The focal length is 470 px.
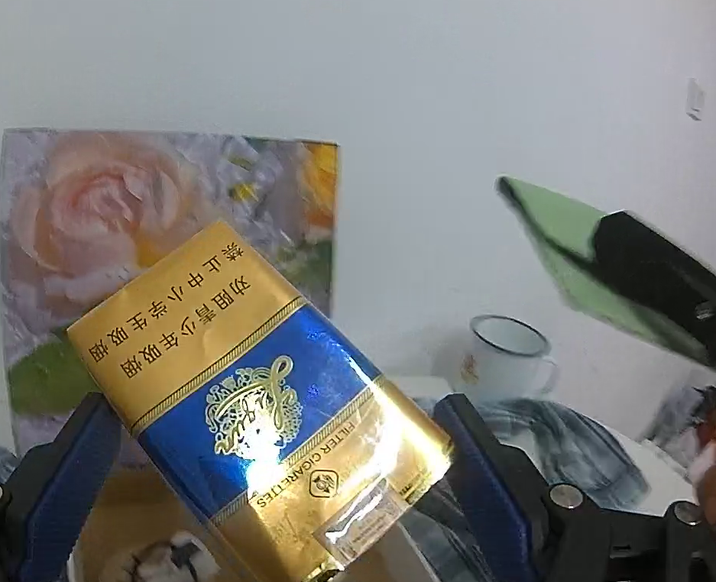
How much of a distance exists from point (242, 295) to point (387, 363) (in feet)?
1.771

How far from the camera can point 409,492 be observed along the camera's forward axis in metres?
0.097

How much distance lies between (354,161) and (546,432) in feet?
1.293

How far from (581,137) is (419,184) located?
0.334 meters

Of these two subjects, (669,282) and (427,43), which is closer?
(669,282)

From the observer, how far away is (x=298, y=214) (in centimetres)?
41.3

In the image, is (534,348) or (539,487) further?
(534,348)

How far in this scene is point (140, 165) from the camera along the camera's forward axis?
1.133 feet

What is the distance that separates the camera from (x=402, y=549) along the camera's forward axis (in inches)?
13.01

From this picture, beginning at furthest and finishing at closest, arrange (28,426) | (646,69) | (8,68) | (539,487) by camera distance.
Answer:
(646,69) → (28,426) → (8,68) → (539,487)

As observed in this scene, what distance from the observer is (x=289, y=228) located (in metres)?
0.411

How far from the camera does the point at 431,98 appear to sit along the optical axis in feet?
1.648

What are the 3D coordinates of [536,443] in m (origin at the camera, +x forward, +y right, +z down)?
(0.533, 0.226, 0.187)

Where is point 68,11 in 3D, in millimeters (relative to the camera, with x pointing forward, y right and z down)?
(289, -236, -240)

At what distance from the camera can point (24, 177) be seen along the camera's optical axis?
11.90 inches

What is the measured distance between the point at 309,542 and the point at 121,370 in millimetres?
57

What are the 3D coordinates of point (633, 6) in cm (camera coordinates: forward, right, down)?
(62.5, 52.4, -49.0)

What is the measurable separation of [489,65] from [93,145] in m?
0.461

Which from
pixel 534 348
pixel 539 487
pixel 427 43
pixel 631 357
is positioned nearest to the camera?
pixel 539 487

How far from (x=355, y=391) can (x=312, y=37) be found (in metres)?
0.409

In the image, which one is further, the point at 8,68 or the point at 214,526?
the point at 8,68

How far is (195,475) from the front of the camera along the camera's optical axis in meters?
0.090

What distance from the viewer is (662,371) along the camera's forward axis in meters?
1.277
